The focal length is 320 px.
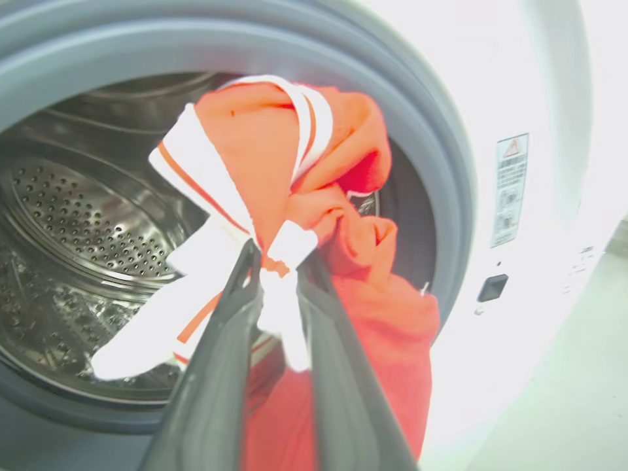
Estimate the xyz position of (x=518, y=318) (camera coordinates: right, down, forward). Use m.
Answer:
(0.169, 0.069, 0.281)

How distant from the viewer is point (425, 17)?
0.428 feet

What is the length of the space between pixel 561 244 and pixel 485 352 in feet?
0.370

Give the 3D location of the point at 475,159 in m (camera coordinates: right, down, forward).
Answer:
(0.088, -0.041, 0.182)

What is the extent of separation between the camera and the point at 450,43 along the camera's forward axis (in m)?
0.140

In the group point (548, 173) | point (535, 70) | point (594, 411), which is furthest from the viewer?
point (594, 411)

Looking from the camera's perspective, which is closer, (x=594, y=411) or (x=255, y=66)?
(x=255, y=66)

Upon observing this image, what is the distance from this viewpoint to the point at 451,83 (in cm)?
15.1

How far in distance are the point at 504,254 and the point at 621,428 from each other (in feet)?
2.562

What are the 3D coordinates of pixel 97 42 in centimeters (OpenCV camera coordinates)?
(-6.8, -6.1, 9.3)

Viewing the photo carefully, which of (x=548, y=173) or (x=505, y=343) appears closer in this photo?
(x=548, y=173)

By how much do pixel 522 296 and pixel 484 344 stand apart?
5.2 centimetres

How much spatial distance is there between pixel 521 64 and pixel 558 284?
0.590 ft

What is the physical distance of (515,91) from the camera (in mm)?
165

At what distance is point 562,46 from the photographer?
15.8 cm

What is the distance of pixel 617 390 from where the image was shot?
0.770m

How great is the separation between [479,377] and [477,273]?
5.03 inches

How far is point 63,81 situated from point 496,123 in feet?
0.629

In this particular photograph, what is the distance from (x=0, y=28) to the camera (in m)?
0.082

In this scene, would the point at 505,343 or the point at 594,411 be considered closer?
the point at 505,343

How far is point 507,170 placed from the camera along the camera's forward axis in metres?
0.193

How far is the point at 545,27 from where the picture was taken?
5.90 inches

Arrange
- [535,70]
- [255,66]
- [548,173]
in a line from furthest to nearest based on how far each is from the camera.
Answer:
[548,173]
[535,70]
[255,66]
